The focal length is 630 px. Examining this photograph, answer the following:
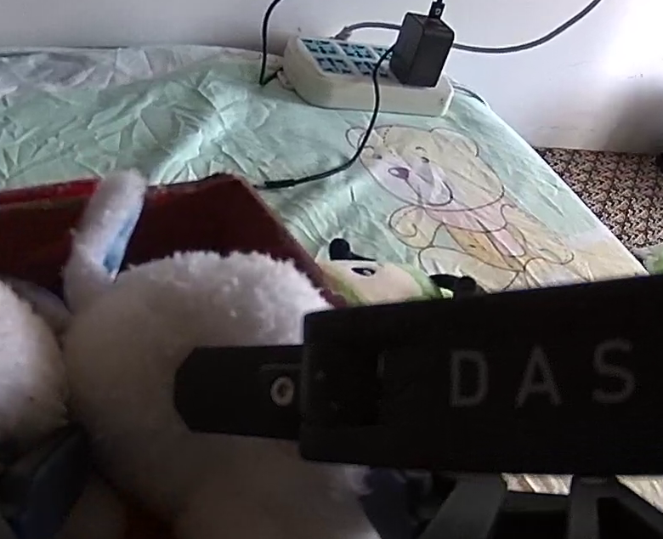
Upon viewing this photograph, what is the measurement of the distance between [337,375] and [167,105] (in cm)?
47.6

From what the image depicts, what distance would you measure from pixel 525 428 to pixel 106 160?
1.385 feet

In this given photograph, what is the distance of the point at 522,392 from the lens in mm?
57

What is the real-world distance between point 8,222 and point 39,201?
0.040ft

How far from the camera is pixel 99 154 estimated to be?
0.433 metres

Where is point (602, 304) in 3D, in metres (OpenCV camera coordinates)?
(0.024, 0.003, 0.052)

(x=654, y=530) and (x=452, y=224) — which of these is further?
(x=452, y=224)

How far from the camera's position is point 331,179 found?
1.612 feet

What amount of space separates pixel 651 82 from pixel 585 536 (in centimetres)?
119.9

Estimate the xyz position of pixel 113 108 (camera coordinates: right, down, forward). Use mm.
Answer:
(-173, -132, 481)

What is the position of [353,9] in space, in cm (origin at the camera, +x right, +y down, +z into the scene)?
(3.2, -28.6, 66.2)

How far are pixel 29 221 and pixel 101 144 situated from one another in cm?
28.7

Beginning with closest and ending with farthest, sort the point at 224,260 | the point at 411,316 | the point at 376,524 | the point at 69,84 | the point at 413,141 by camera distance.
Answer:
the point at 411,316 < the point at 376,524 < the point at 224,260 < the point at 69,84 < the point at 413,141

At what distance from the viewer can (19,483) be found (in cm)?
9.4

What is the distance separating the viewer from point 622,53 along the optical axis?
95.6 centimetres

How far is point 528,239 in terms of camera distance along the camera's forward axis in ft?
1.699

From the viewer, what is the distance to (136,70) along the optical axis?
525 millimetres

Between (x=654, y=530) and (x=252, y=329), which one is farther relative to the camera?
(x=252, y=329)

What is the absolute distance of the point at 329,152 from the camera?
52.2 cm

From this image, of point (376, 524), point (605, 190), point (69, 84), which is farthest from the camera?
point (605, 190)

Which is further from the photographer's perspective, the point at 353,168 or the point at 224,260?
the point at 353,168

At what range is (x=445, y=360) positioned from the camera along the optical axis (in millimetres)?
62

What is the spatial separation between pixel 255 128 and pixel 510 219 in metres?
0.230
